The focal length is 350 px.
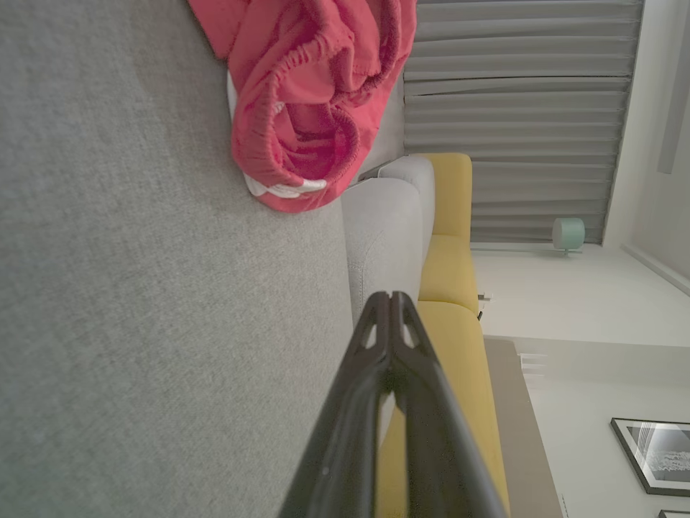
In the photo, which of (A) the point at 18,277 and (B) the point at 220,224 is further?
(B) the point at 220,224

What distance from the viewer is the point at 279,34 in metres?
0.165

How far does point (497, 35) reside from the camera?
9.946ft

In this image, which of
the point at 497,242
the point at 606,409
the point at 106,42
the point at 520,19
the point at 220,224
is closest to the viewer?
the point at 106,42

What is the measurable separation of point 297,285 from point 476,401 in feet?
3.437

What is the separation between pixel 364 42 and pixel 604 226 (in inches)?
156.72

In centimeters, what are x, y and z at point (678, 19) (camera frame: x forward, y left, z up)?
(250.2, -270.0, 196.7)

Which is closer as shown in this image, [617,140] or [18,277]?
[18,277]

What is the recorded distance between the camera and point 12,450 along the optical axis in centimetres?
9.8

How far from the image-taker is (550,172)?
10.714ft

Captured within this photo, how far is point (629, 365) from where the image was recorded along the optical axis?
1767mm

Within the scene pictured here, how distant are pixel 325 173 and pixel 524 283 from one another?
9.129ft

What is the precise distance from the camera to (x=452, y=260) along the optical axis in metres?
2.284

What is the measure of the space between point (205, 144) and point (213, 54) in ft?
0.144

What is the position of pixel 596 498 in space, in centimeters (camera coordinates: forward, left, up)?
(121.2, -99.4, -95.4)

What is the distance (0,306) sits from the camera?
97mm

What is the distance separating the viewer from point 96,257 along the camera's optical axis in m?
0.121
